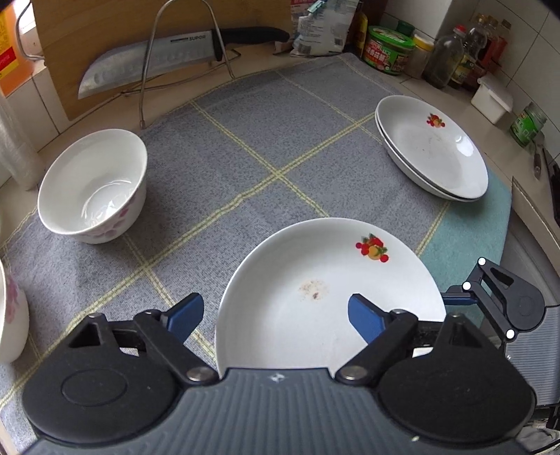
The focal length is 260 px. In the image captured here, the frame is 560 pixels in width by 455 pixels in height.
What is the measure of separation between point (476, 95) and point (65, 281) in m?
0.824

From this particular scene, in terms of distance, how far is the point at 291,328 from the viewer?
0.616 feet

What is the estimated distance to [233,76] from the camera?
308 mm

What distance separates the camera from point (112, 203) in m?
0.212

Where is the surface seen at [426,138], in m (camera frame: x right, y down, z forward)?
(0.214, -0.142, 0.313)

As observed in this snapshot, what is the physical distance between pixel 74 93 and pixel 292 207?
0.877 feet

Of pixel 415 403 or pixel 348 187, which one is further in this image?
pixel 348 187

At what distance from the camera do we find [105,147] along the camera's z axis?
199mm

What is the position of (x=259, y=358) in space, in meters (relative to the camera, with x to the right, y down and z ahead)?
(-0.012, 0.086, 0.170)

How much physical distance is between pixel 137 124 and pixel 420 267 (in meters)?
0.348

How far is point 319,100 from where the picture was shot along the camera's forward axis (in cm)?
32.8

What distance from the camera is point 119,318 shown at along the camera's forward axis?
175 millimetres

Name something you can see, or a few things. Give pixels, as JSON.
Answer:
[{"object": "wire rack", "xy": [145, 68]}]

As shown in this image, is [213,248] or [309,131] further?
[309,131]

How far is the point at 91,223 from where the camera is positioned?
0.201m

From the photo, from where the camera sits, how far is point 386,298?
207 mm

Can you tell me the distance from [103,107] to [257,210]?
29.6 cm

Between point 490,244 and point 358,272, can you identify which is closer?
point 358,272
